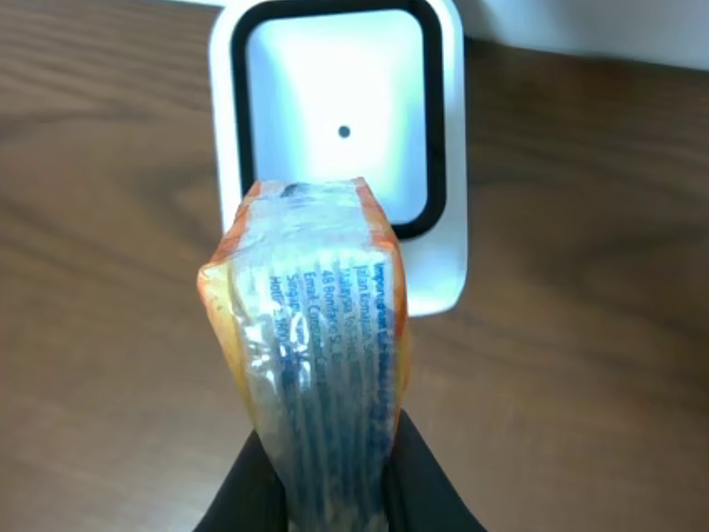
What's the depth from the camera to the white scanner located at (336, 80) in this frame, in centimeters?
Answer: Looks like 18.6 cm.
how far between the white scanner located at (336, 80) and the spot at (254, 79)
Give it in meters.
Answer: It comes to 0.028 m.
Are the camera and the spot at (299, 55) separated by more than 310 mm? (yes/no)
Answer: no
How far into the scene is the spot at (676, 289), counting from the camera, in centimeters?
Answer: 24.9 cm, roughly.
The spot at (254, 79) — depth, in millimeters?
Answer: About 184 mm from the camera.
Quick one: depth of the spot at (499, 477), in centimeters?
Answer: That's 24.1 cm.
